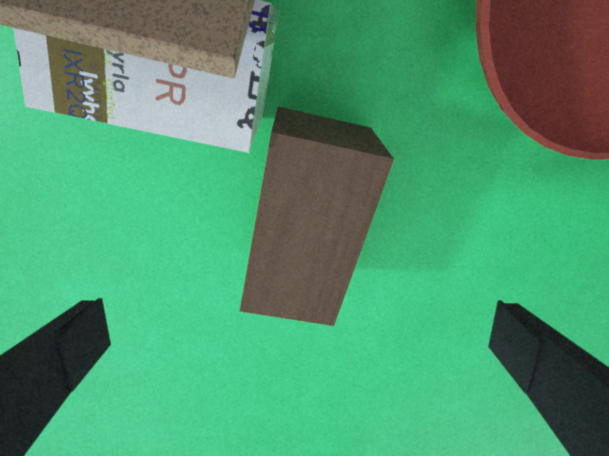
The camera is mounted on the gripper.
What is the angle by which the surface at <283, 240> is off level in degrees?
0

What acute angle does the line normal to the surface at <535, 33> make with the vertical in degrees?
1

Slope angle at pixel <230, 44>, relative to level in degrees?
50

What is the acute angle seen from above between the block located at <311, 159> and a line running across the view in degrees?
77

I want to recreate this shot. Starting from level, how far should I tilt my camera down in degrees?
61

